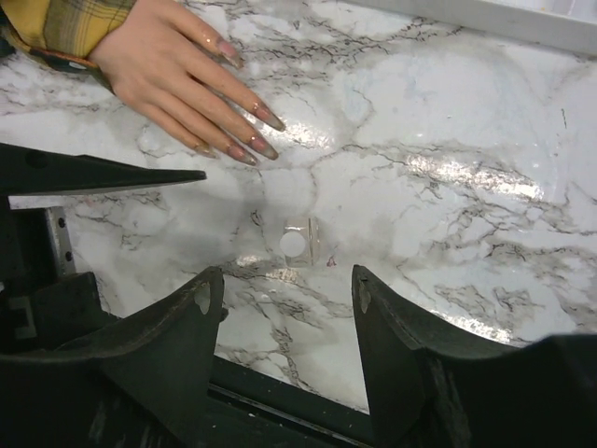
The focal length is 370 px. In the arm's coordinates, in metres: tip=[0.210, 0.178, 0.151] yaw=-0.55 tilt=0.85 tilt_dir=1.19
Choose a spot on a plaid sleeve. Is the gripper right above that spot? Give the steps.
Plaid sleeve: at (57, 32)
Where the gripper would land: (327, 244)
Error right in the picture ≈ -0.192 m
Error up in the picture ≈ 0.159 m
Picture right, in the arm's axes = (cos(yaw), sin(yaw)) = (cos(-0.55), sin(-0.55)) = (0.853, -0.523)
Picture up, in the arm's axes = (-sin(yaw), cos(yaw)) = (0.523, 0.853)
Move = error right × picture right + error up × picture up = -0.192 × (0.853, -0.523) + 0.159 × (0.523, 0.853) = (-0.081, 0.236) m
Target = tip + move = (0.210, 0.178) + (-0.081, 0.236) = (0.129, 0.414) m
Distance to move = √((-0.081)² + 0.236²) = 0.250 m
Lined up (within 0.02 m)? 0.250 ≥ 0.02, so no
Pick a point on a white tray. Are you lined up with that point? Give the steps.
White tray: at (561, 23)
Where the gripper would land: (327, 244)
Error right in the picture ≈ 0.147 m
Error up in the picture ≈ 0.138 m
Picture right, in the arm's axes = (cos(yaw), sin(yaw)) = (cos(-0.55), sin(-0.55)) = (0.853, -0.523)
Picture up, in the arm's axes = (-sin(yaw), cos(yaw)) = (0.523, 0.853)
Move = error right × picture right + error up × picture up = 0.147 × (0.853, -0.523) + 0.138 × (0.523, 0.853) = (0.198, 0.041) m
Target = tip + move = (0.210, 0.178) + (0.198, 0.041) = (0.408, 0.219) m
Distance to move = √(0.198² + 0.041²) = 0.202 m
Lined up (within 0.02 m)? 0.202 ≥ 0.02, so no
